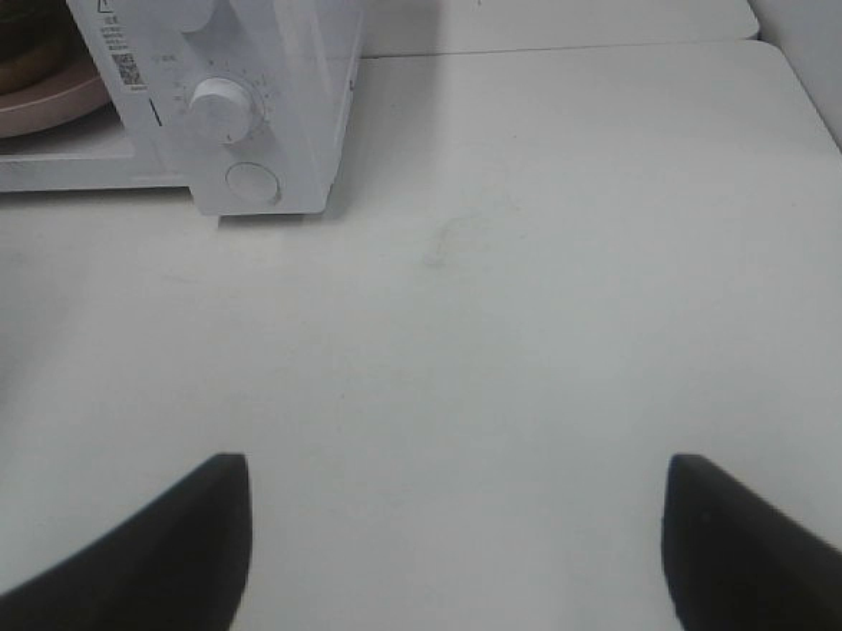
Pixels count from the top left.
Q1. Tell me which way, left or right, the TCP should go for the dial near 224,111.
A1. Left

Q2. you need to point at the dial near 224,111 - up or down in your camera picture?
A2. Up

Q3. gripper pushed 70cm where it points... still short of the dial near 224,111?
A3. No

